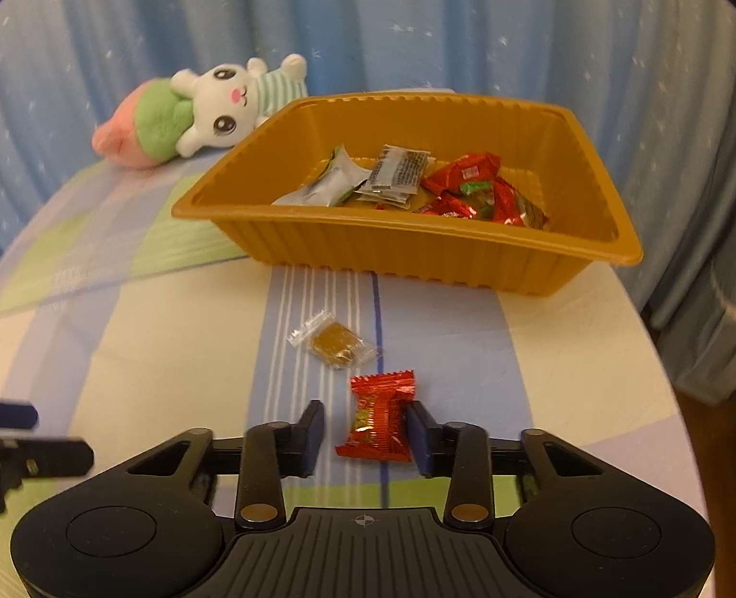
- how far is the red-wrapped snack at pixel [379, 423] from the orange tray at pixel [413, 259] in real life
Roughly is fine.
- About 98 millimeters
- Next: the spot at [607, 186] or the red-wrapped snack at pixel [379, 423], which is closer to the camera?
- The red-wrapped snack at pixel [379, 423]
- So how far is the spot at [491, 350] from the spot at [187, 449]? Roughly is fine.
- About 163 millimeters
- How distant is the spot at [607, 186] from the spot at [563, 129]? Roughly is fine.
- About 107 millimeters
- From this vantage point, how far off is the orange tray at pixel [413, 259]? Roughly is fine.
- About 208 millimeters
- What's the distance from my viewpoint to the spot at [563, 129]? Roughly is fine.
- About 249 millimeters
